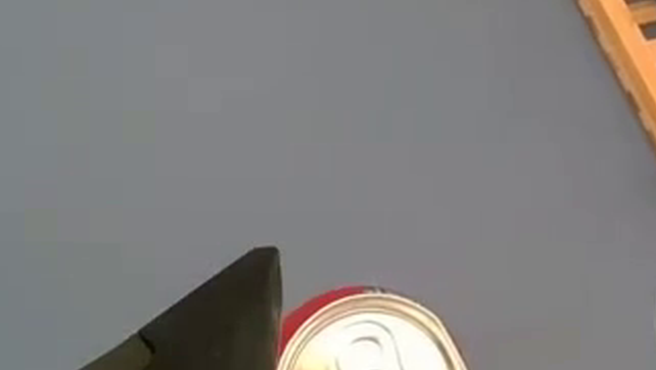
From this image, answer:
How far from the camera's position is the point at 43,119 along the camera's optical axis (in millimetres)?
318

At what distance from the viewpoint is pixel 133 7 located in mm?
345

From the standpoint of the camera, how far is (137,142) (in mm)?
320

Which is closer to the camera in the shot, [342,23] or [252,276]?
[252,276]

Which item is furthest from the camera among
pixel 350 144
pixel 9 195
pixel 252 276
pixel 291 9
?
pixel 291 9

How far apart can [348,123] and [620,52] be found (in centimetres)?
16.9

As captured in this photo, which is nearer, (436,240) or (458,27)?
(436,240)

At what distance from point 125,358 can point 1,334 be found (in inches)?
9.65

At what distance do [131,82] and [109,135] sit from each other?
29 mm

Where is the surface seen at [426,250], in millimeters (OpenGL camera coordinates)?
(48, -32, -321)

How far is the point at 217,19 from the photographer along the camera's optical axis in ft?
1.148

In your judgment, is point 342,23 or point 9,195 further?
point 342,23

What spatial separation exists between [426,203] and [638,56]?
0.157 meters

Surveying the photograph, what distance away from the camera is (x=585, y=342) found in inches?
12.38

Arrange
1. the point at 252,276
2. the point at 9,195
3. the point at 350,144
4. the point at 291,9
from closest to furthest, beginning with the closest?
the point at 252,276 < the point at 9,195 < the point at 350,144 < the point at 291,9

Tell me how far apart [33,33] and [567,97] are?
0.274 m

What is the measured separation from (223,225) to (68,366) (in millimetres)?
83

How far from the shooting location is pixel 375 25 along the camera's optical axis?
36.3cm

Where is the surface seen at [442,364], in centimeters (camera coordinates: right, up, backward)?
(3.2, -5.0, -18.3)

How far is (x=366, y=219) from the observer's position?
322mm

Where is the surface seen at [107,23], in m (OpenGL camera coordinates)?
(-0.105, 0.078, -0.340)

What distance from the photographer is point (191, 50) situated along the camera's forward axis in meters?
0.341

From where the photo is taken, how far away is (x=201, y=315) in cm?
7.6
